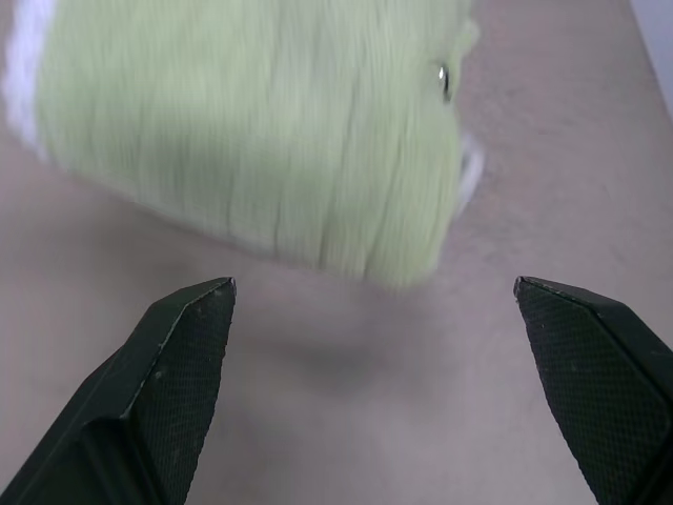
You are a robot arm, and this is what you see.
What's the distance from my viewpoint to pixel (368, 391)?
A. 2.3 cm
B. 7.5 cm
C. 13.6 cm
D. 4.2 cm
C
I'd like the distance from the camera to pixel (298, 450).
A. 12.3 cm
B. 6.2 cm
A
Give me the range from the camera to pixel (223, 203).
A. 21.8 cm
B. 88.9 cm
C. 10.8 cm
D. 44.0 cm
C
Pixel (553, 389) or pixel (629, 218): which one is nearer the camera?
A. pixel (553, 389)
B. pixel (629, 218)
A
